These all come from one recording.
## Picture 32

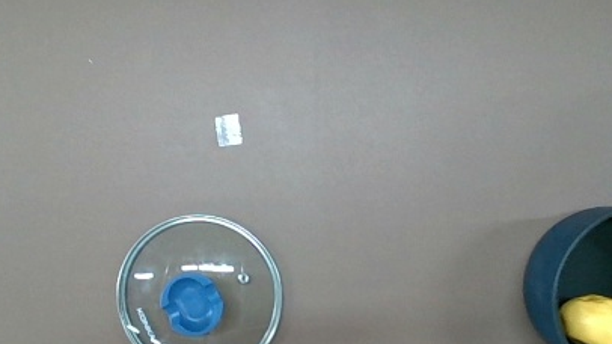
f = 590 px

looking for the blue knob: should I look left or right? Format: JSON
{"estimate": "left"}
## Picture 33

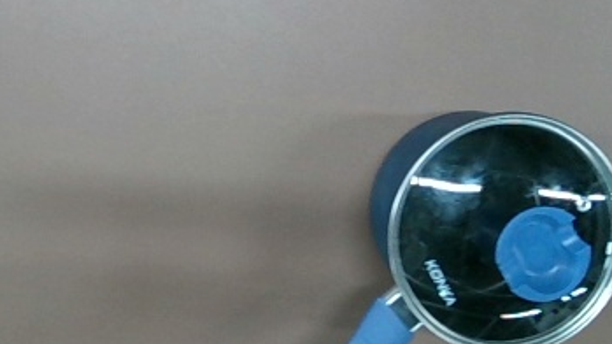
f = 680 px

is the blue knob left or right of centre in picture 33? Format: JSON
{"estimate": "right"}
